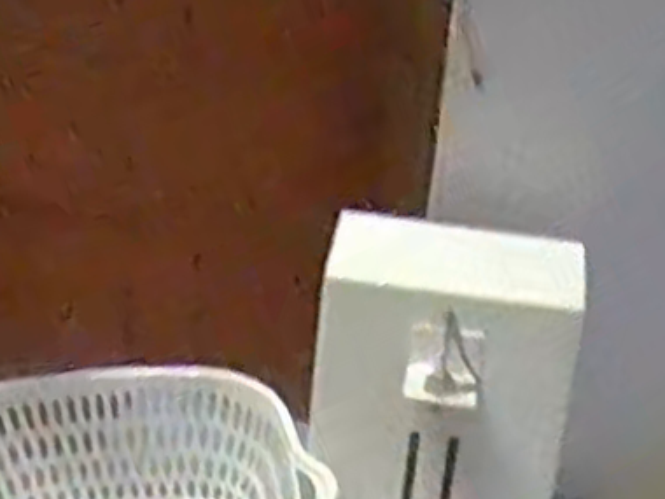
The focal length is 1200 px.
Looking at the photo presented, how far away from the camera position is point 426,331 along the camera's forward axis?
50.4cm

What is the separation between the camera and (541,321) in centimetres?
48.9

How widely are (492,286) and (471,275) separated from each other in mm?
11

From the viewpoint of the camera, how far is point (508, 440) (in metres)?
0.515

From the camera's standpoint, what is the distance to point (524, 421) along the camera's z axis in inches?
20.14

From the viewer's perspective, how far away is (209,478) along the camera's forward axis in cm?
57.7

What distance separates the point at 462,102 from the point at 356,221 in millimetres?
70

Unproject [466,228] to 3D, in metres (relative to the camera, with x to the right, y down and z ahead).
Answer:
(0.060, -0.009, 0.537)

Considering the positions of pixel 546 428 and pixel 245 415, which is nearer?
pixel 546 428

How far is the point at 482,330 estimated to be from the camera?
0.497 m

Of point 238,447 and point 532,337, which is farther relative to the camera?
point 238,447

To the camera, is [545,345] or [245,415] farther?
[245,415]

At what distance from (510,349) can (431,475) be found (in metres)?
0.068

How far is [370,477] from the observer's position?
1.823ft

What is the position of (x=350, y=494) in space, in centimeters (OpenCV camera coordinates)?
(0.9, 11.5, 55.6)

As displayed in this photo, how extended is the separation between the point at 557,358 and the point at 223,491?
0.182m

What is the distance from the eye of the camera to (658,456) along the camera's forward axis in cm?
85.2

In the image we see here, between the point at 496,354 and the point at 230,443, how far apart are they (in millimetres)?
149

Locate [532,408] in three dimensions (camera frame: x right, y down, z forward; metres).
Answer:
(0.086, 0.068, 0.508)

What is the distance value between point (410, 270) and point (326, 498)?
0.343ft

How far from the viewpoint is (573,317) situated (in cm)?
48.7
